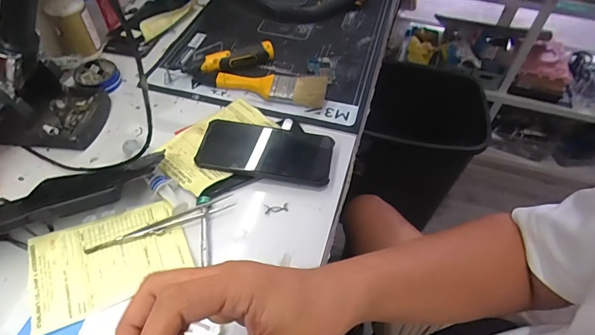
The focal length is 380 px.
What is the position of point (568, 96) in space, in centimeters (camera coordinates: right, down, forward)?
(106.1, -27.9, 150.0)

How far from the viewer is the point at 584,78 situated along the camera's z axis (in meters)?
1.48

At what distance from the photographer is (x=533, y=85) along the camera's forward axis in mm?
1429

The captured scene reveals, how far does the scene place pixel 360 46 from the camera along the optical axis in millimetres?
684

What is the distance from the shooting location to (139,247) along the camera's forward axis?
1.323 feet

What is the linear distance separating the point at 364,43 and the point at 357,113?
0.687 feet

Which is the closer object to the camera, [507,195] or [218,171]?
[218,171]

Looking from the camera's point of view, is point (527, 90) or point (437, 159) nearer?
point (437, 159)

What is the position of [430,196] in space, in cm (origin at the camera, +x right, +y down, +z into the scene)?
(36.3, 7.9, 104.6)

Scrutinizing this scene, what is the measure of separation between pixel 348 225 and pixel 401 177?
1.111 ft

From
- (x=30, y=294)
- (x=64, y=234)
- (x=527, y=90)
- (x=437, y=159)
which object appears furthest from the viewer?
(x=527, y=90)

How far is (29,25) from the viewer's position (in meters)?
0.42

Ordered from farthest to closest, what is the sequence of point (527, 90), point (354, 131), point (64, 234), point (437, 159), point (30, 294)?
point (527, 90) > point (437, 159) > point (354, 131) > point (64, 234) > point (30, 294)

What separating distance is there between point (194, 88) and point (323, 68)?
207 mm

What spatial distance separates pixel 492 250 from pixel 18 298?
0.45 metres

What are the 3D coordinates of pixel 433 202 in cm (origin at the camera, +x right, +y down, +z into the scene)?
(37.7, 9.6, 106.0)

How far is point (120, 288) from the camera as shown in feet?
1.23

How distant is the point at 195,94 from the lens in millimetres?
580

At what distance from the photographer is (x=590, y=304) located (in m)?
0.28

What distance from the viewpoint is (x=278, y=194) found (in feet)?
1.49

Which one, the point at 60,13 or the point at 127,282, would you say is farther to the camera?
the point at 60,13

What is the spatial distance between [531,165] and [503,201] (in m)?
0.21

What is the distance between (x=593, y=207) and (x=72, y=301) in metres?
0.47
